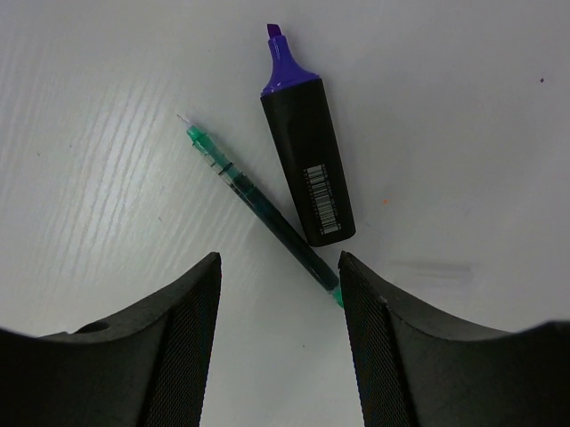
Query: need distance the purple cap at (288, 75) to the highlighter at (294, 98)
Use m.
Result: 0.010
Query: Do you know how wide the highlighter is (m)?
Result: 0.026
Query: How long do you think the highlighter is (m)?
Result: 0.098
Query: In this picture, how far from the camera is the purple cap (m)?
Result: 0.145
